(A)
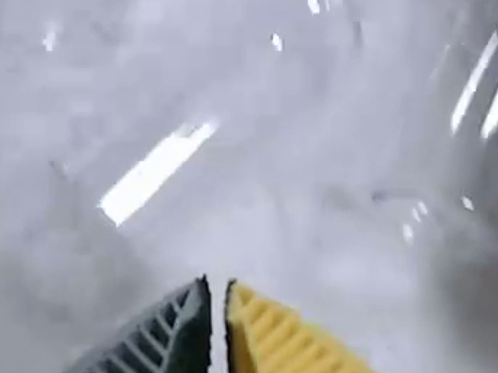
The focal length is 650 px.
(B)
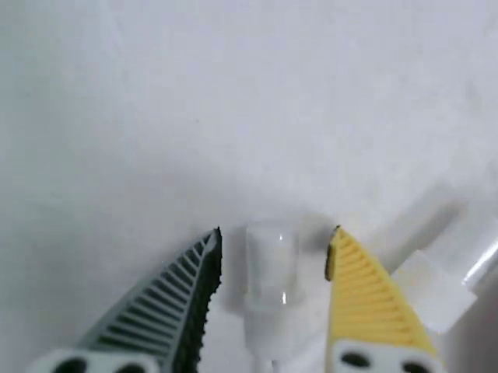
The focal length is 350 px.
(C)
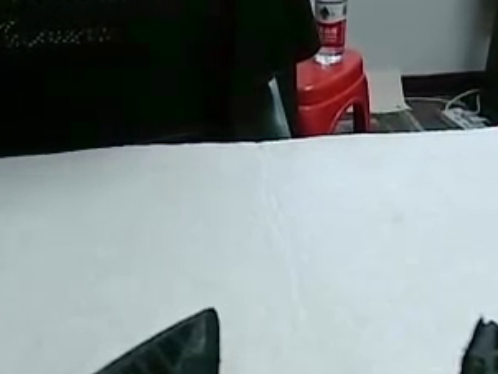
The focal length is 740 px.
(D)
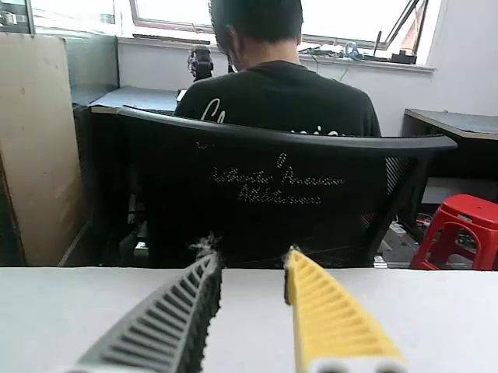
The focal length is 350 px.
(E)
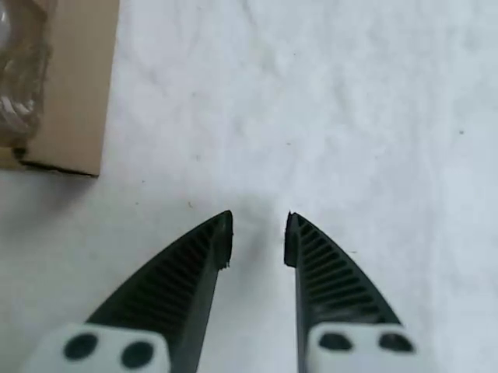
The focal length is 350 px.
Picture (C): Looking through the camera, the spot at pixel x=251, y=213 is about 46.3 cm away.
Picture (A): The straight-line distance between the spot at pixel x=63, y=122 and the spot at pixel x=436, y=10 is 14.1 cm.
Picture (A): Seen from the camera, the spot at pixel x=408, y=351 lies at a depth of 19.4 cm.
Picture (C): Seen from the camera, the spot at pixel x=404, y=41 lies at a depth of 218.7 cm.
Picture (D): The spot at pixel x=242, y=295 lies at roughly 41.9 cm from the camera.
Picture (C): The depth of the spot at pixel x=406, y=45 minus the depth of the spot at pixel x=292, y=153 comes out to 165.4 cm.
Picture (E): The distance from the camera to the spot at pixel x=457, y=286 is 19.7 cm.
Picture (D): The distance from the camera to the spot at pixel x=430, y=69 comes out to 204.7 cm.
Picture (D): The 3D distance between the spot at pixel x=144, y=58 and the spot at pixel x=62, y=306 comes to 175.5 cm.
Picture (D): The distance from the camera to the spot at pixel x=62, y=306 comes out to 40.2 cm.
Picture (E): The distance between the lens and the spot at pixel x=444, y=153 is 20.3 cm.
